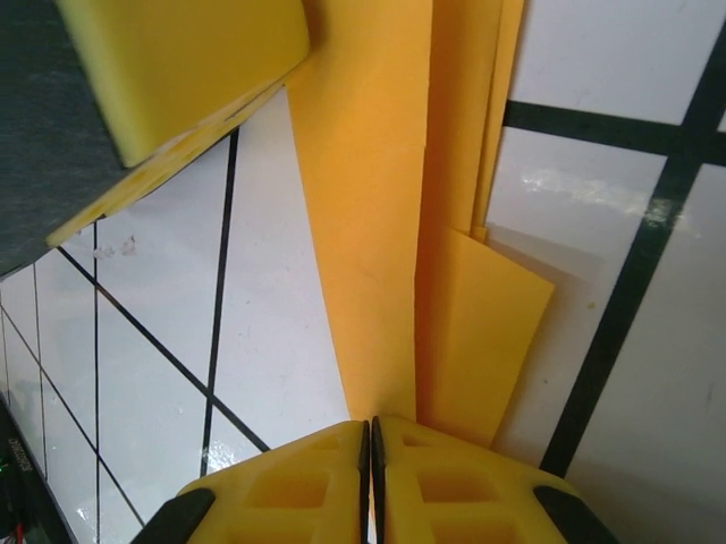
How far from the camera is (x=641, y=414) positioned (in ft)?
0.212

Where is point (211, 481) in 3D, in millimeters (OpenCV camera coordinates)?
(-22, 30, 66)

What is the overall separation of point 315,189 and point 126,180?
3.5 cm

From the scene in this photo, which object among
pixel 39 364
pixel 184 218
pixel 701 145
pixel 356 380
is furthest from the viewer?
pixel 39 364

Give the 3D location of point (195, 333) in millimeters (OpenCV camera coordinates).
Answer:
(-56, 19, 149)

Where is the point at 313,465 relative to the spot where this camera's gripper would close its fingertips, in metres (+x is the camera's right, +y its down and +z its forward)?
(-0.010, -0.005, -0.023)

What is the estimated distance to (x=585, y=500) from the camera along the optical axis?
2.81 inches

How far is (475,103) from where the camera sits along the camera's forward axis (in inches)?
2.77

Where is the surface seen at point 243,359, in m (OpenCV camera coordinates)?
(-0.035, 0.025, 0.132)

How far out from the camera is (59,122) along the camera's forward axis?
0.061m

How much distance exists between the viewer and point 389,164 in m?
0.078

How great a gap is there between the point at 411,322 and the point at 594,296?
0.030 meters

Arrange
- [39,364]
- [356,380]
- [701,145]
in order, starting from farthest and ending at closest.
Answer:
[39,364] > [356,380] > [701,145]

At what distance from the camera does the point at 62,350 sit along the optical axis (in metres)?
0.259

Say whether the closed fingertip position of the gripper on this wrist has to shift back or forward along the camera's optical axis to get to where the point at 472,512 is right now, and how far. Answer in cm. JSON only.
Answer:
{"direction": "back", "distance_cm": 3.5}

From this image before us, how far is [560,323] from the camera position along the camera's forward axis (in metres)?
0.070

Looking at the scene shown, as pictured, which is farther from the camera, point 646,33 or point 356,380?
point 356,380

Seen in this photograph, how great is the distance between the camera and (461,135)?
71mm

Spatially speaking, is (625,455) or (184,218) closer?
(625,455)

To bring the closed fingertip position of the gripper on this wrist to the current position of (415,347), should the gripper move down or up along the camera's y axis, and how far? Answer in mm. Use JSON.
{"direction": "up", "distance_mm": 22}

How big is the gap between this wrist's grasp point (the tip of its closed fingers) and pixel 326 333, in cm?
2.7

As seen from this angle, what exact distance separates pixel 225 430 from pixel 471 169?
0.117 meters

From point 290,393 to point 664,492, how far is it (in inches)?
3.28

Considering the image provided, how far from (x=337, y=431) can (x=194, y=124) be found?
0.189 feet

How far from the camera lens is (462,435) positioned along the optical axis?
0.080m

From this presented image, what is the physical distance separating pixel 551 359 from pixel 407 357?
25 mm
